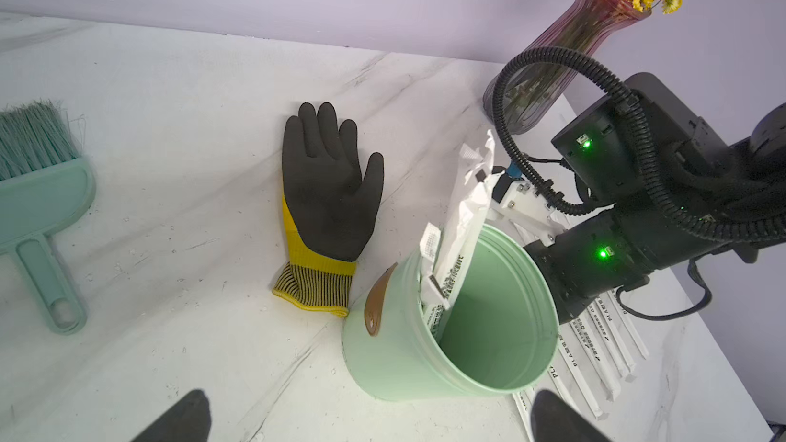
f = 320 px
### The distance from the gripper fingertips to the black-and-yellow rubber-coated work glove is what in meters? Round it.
0.28 m.

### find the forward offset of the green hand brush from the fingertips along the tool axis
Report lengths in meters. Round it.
0.19 m.

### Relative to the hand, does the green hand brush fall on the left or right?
Left.

